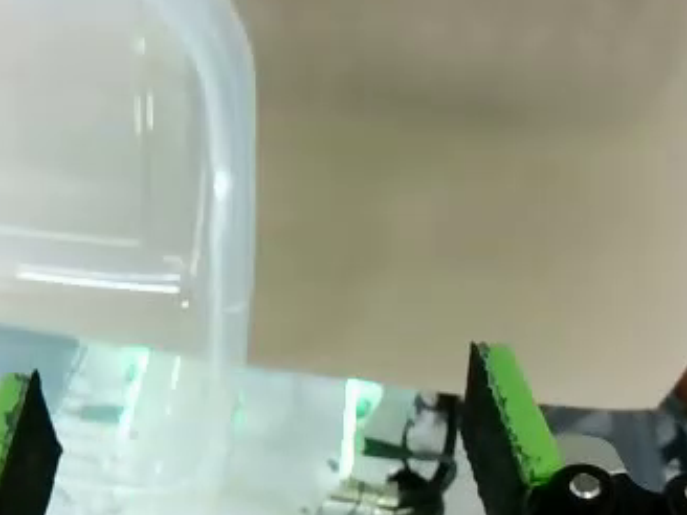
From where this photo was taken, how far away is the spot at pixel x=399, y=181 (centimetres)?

26.3 cm

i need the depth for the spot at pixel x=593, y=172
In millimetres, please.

258 mm

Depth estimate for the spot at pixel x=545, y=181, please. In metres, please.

0.261 m

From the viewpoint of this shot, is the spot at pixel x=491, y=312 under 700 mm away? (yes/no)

Yes

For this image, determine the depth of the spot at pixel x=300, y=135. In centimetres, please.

25.2 cm

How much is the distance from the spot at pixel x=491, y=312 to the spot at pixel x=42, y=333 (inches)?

7.7 in

